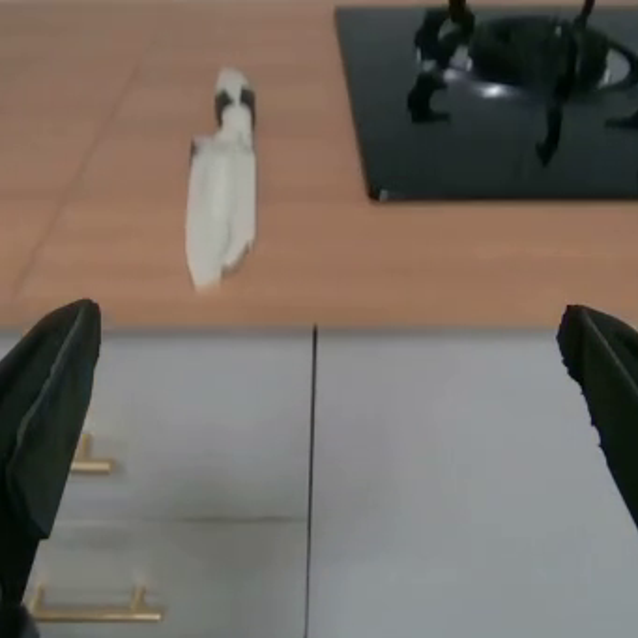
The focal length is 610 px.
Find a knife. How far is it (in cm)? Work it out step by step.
Location: (223, 188)
Endpoints: (189, 177), (256, 180)
Apparent size = √((256 − 189)² + (180 − 177)²) = 67 px
True size ≈ 4.4 cm
Distance from the camera = focal length × true size ÷ apparent size = 610 × 4.4 ÷ 67 = 40.1 cm
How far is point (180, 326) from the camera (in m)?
0.325
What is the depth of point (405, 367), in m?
0.377
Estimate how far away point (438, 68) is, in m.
0.547
